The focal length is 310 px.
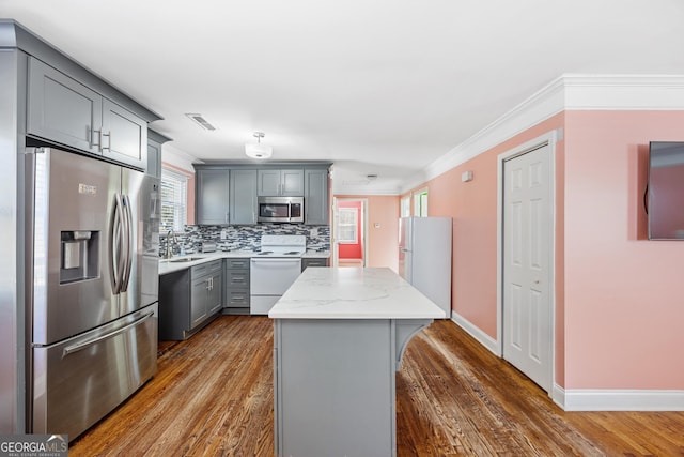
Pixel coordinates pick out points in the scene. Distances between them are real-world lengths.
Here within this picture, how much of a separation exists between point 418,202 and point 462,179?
2647mm

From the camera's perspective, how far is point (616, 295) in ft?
7.35

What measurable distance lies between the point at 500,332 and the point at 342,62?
286cm

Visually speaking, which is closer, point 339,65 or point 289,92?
point 339,65

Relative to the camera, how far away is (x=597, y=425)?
81.5 inches

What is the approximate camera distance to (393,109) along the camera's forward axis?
2.84 m

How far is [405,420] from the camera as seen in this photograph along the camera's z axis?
2109 mm

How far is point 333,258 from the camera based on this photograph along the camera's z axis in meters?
6.48

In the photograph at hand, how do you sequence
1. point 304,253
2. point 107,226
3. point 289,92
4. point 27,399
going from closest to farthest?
point 27,399, point 107,226, point 289,92, point 304,253

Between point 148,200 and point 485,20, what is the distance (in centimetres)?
258

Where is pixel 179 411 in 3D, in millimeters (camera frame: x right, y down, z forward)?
(-1143, 1282, 2207)

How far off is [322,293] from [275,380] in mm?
566

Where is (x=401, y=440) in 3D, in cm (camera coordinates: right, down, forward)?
(36, 128, 190)

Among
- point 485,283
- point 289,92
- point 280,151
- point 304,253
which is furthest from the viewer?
point 304,253

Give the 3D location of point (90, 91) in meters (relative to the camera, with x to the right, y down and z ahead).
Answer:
(-1.69, -0.92, 2.12)

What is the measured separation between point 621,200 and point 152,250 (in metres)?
3.56

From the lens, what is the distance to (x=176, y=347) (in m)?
3.44

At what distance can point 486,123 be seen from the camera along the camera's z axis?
10.5 feet

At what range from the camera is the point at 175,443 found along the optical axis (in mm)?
1878

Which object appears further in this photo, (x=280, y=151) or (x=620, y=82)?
(x=280, y=151)

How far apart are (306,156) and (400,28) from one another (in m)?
3.13

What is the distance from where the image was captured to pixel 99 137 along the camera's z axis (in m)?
2.16
